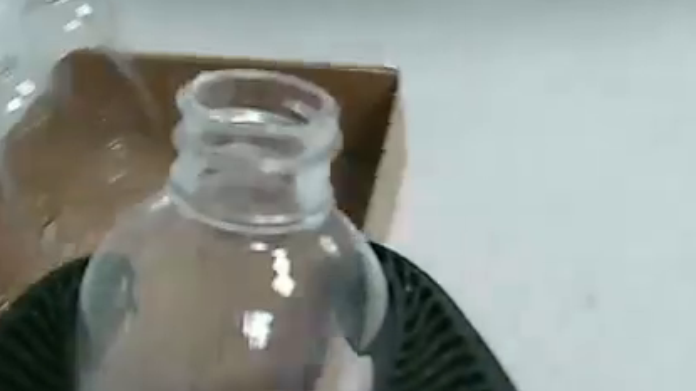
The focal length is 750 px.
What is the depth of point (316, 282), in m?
0.11
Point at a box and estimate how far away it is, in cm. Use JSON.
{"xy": [51, 155], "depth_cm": 30.0}
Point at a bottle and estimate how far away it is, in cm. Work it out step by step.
Position in the image: (233, 301)
Endpoints: (81, 324), (379, 324)
Span in the image = 379 - 81 = 298 px
Actual span ≈ 4.5 cm
Depth = focal length × actual span / span in the image = 750 × 4.5 / 298 = 11.3 cm
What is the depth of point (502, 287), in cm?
28.4
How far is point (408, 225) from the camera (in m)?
0.31
